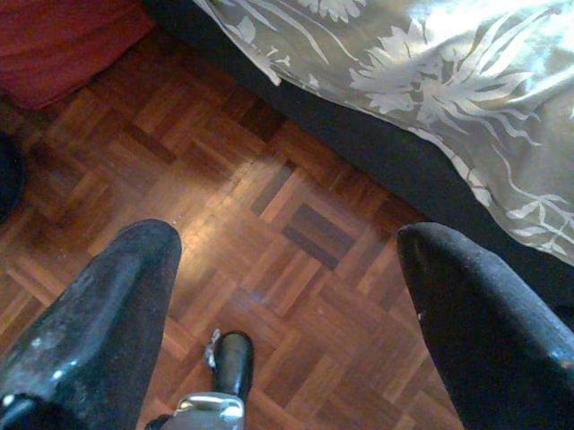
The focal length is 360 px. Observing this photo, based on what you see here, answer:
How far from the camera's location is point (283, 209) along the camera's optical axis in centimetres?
70.4

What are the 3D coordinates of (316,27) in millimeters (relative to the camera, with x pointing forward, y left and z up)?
(390, -32, 203)

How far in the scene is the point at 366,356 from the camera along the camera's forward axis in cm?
67.1

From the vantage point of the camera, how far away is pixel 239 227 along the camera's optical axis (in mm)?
699

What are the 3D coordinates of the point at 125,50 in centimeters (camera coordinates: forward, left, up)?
(73.7, 33.2, 33.6)

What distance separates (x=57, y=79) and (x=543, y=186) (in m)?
0.801

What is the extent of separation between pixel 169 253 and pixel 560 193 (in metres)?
0.406

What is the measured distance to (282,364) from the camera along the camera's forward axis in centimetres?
66.7

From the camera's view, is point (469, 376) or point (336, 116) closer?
point (469, 376)

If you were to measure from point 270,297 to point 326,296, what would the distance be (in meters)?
0.105

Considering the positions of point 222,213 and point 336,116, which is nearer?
point 336,116

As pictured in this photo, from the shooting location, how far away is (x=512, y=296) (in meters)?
0.064

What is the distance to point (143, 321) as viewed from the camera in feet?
0.241

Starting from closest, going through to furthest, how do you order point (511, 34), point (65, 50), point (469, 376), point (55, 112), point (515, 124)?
1. point (469, 376)
2. point (511, 34)
3. point (515, 124)
4. point (65, 50)
5. point (55, 112)

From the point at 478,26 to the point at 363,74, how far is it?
118mm

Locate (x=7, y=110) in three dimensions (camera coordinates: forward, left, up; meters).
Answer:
(0.737, 0.572, 0.212)

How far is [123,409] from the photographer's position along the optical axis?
0.067 meters

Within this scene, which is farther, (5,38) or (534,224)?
(5,38)

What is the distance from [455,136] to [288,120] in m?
0.383

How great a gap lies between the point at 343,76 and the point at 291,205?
0.330 metres

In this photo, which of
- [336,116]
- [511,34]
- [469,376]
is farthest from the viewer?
[336,116]

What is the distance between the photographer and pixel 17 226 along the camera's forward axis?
70.3cm

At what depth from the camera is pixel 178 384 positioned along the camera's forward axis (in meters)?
0.661
